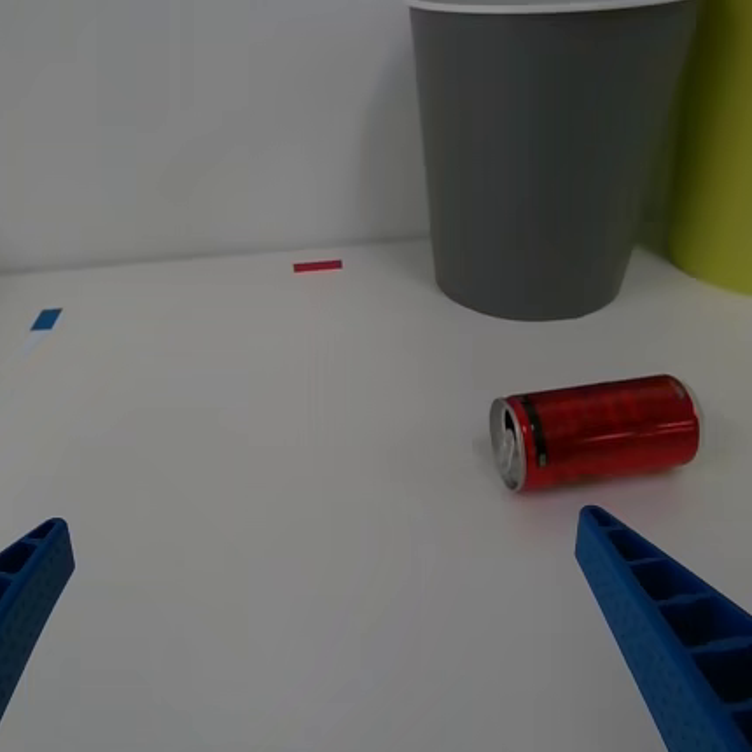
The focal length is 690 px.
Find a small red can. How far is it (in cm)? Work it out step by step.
Position in the image: (595, 429)
Edges: (492, 448), (698, 419)
Apparent size = sqrt((698 - 492)^2 + (448 - 419)^2) = 208 px
Physical size ≈ 10.9 cm
Depth = focal length * physical size / apparent size = 690 * 10.9 / 208 = 36.2 cm
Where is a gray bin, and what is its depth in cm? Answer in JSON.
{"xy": [544, 140], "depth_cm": 44.9}
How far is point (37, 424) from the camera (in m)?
0.47
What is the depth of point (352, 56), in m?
0.59
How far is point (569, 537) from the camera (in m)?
0.35
